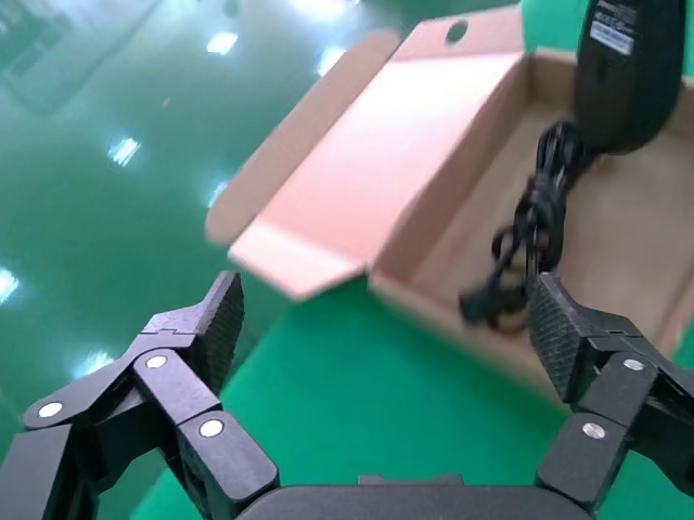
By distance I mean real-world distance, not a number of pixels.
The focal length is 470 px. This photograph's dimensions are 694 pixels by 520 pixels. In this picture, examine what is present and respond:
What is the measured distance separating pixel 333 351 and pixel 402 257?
0.313 ft

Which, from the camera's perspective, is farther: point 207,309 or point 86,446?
point 207,309

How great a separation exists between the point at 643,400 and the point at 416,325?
0.927 ft

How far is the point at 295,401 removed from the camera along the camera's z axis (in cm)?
37.7

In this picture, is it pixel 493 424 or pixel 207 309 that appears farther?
pixel 493 424

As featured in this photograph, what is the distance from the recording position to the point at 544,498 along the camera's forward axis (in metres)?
0.068

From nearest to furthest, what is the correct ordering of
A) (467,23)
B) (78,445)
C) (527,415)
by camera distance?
(78,445) < (527,415) < (467,23)

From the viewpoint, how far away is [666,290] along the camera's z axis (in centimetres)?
32.3

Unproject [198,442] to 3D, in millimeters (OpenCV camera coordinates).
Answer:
(-26, 32, 83)

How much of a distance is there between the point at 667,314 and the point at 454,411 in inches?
6.28

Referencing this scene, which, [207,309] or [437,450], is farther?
[437,450]

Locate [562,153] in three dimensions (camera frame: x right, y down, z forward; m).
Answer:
(0.161, -0.080, 0.349)

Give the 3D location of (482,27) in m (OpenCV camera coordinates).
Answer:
(0.130, -0.224, 0.451)

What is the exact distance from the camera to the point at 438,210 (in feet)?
1.276

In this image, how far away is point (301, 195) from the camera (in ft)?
1.523

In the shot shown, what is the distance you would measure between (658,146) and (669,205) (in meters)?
0.057

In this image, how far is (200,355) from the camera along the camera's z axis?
12.1cm

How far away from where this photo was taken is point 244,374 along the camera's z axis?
0.403m

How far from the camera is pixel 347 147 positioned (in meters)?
0.472

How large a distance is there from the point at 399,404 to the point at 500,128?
0.820 feet

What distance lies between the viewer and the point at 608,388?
0.312ft

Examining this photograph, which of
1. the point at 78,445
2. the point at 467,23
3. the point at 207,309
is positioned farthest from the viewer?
the point at 467,23

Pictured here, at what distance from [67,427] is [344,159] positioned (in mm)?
402
